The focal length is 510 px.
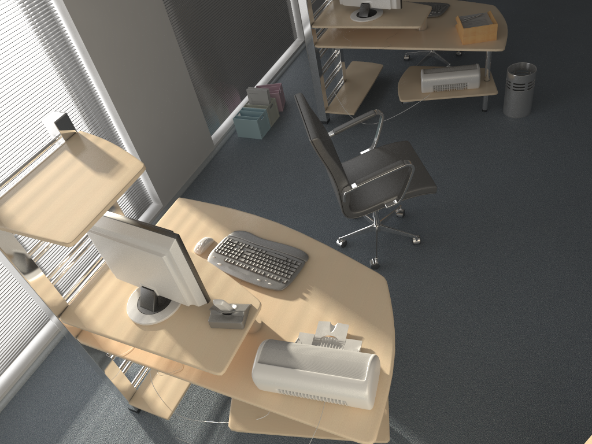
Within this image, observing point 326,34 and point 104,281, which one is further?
point 326,34

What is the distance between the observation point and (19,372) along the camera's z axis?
3.09m

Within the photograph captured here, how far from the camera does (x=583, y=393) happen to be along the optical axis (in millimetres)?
2429

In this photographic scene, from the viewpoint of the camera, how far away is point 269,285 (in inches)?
89.8

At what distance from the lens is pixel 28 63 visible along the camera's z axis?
9.43 ft

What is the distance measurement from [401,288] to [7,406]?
2.41 m

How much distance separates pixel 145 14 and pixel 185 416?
262 cm

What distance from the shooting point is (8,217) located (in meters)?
1.76

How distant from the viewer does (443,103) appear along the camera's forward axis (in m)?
4.39

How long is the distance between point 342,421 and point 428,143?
2.75 meters

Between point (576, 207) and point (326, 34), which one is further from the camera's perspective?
point (326, 34)

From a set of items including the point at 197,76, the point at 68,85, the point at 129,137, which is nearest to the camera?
the point at 68,85

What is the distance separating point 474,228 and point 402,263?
1.77ft

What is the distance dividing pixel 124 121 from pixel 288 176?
4.22ft

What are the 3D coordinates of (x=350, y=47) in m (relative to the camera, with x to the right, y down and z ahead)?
(0.41, -1.32, 3.88)

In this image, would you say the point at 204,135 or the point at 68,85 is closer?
the point at 68,85

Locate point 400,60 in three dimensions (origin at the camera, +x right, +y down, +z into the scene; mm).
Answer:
(1038, -1593, 5073)

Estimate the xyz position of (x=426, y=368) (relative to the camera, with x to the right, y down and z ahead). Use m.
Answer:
(0.68, 0.76, 2.67)

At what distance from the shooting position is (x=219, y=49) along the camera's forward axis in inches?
176

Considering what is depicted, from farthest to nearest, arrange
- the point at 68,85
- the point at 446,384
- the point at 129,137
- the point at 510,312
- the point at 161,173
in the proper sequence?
the point at 161,173
the point at 129,137
the point at 68,85
the point at 510,312
the point at 446,384

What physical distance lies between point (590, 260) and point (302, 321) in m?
1.88

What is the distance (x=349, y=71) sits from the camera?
15.8ft

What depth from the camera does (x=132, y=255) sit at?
1.95m
